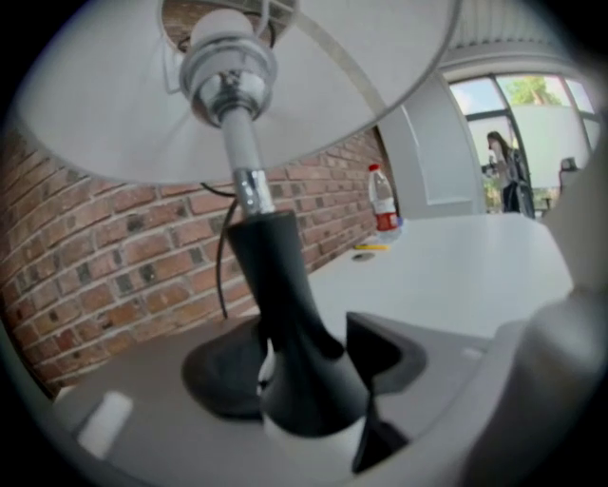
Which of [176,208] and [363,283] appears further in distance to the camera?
[176,208]

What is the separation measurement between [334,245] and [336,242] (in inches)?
0.82

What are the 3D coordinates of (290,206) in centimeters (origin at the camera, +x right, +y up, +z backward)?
(-4.7, 11.7, -45.3)

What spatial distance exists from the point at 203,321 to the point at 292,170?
1.687 ft

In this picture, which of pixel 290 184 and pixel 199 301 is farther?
pixel 290 184

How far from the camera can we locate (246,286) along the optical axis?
35.9cm

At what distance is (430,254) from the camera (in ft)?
0.78

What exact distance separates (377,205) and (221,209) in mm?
406

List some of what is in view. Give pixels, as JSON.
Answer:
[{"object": "black stem", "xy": [284, 313]}]

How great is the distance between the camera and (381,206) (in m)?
0.35

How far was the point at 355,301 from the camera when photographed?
7.25 inches

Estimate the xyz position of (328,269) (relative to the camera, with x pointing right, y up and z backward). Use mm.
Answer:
(52, -60, -314)

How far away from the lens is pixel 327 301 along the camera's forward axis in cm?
20.4

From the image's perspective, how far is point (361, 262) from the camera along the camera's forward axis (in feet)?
1.00

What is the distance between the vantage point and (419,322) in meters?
0.12

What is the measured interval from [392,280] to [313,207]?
38.1 centimetres

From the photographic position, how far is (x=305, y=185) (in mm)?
496

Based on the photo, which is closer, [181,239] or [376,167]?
[181,239]
